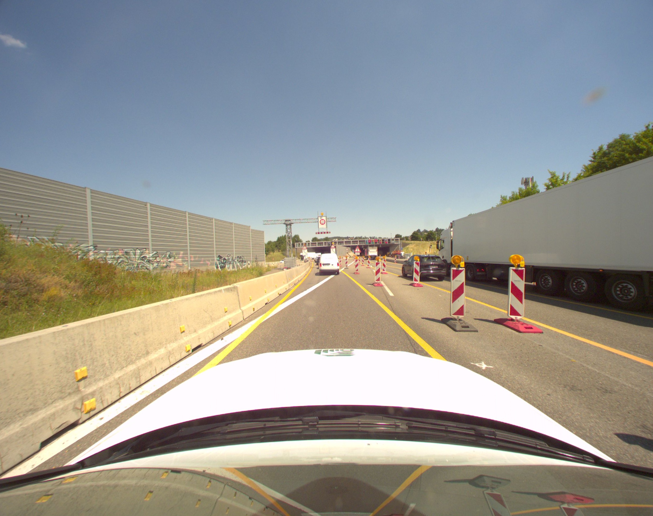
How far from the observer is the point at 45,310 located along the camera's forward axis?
6080mm

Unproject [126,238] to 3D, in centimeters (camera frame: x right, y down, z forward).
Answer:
(-1376, -120, 1642)

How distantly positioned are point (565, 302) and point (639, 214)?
9.90ft

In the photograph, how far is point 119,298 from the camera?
25.9 feet

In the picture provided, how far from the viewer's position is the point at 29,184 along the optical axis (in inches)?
462

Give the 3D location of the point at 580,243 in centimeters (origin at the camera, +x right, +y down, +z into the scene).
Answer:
(821, -44, 806)

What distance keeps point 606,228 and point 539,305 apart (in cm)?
297

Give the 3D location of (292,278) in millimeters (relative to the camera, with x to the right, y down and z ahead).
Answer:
(-2188, 1221, 13725)

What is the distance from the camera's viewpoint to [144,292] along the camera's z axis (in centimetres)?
889

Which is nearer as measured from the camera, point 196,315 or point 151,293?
point 196,315

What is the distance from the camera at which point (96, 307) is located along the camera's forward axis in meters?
6.83

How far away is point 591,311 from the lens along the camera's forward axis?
656 centimetres

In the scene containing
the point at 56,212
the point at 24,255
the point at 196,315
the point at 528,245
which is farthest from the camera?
the point at 56,212

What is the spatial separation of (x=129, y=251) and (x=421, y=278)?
18868 mm

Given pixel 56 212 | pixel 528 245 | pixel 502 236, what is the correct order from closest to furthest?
1. pixel 528 245
2. pixel 502 236
3. pixel 56 212

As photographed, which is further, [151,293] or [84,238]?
[84,238]

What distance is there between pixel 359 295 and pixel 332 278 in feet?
26.9

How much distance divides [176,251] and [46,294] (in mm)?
15545

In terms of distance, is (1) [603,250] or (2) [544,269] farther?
(2) [544,269]

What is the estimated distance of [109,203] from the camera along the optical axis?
15.4 meters

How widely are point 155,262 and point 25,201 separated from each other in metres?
7.91

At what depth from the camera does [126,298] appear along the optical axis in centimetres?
785

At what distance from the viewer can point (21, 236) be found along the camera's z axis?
7131 mm
